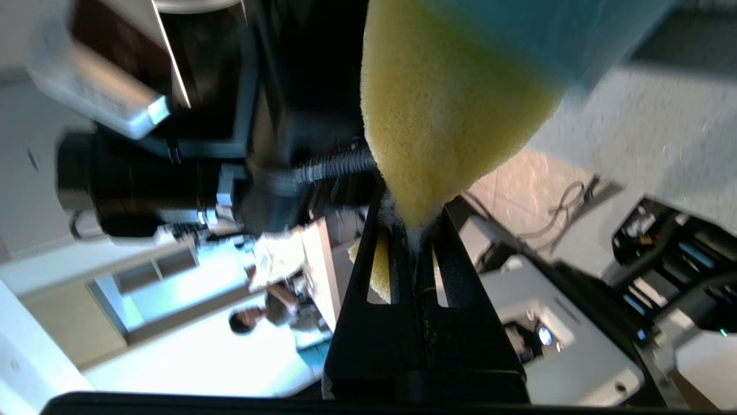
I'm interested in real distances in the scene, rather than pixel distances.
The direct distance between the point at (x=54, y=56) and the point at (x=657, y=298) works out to 1083 millimetres.
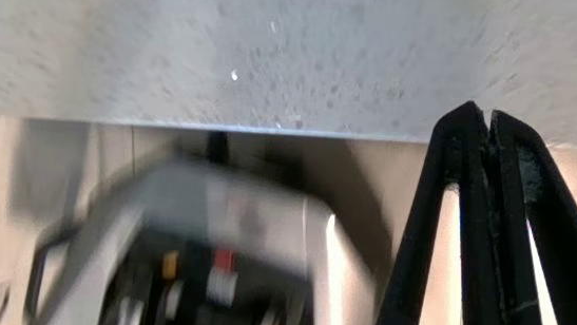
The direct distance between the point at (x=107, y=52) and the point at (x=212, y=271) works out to 755 millimetres.
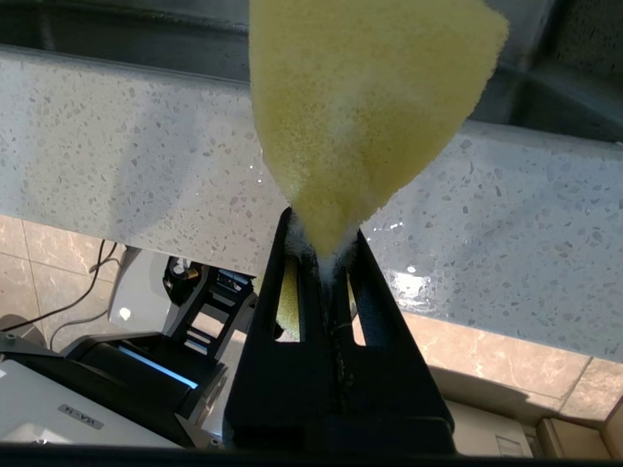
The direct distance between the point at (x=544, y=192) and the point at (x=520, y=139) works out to 28 millimetres.
